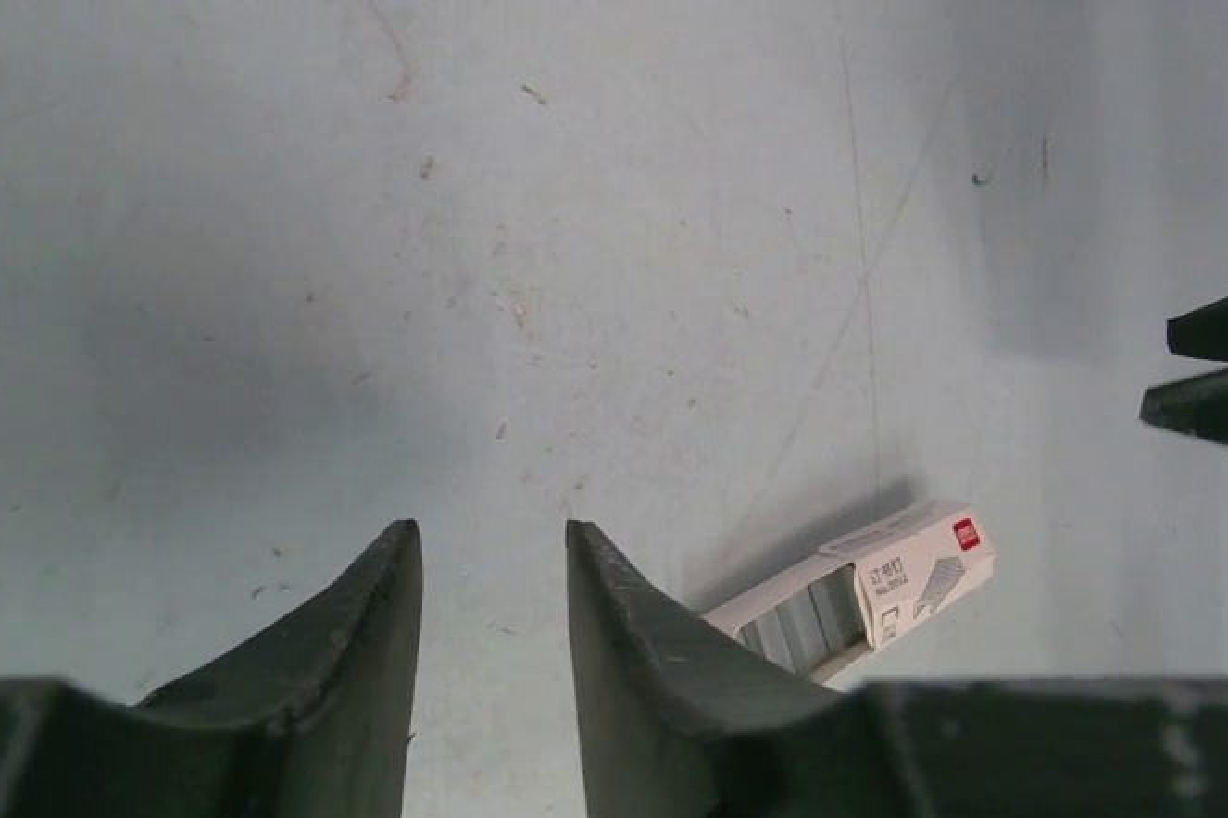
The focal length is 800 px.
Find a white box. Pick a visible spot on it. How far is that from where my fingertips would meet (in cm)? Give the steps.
Where the fingertips would meet: at (492, 542), depth ~ 14.9 cm
White box: at (815, 619), depth ~ 22.3 cm
Forward = object depth - fingertip depth = 22.3 - 14.9 = 7.4 cm
Right of the fingertips ~ 9.0 cm
Down from the fingertips ~ 3.1 cm
Distance = sqrt(forward**2 + right**2 + down**2) = sqrt(7.4**2 + 9.0**2 + 3.1**2) = 12.1 cm
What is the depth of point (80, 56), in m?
0.149
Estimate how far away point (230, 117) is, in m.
0.162
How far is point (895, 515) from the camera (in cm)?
24.7
